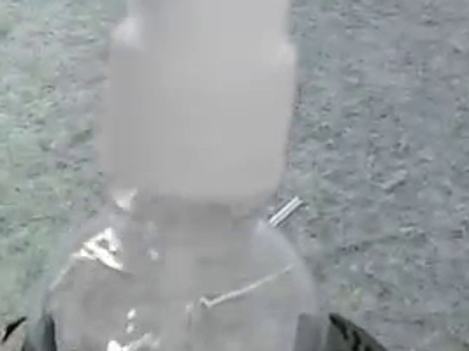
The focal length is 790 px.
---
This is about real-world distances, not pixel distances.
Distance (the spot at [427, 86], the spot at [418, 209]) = 10 centimeters
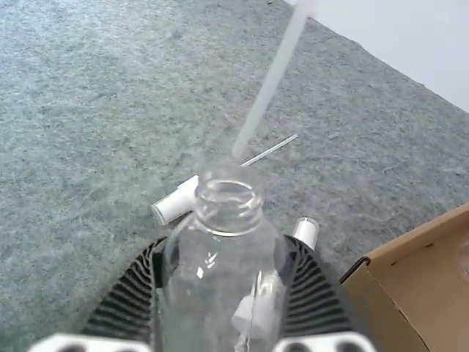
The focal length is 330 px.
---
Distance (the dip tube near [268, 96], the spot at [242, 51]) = 7 centimeters
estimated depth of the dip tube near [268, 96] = 32 centimeters
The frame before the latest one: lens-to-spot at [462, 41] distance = 49 centimeters
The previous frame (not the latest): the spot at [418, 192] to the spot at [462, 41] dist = 14 centimeters
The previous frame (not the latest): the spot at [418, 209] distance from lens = 38 centimeters
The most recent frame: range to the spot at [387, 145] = 30 centimeters
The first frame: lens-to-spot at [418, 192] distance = 39 centimeters
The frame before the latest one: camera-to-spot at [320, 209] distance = 38 centimeters
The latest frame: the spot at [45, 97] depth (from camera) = 29 centimeters
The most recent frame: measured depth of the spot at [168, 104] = 30 centimeters
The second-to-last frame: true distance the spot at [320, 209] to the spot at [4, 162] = 15 centimeters
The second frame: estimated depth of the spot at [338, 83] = 35 centimeters
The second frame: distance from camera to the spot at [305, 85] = 34 centimeters
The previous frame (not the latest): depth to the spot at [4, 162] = 38 centimeters
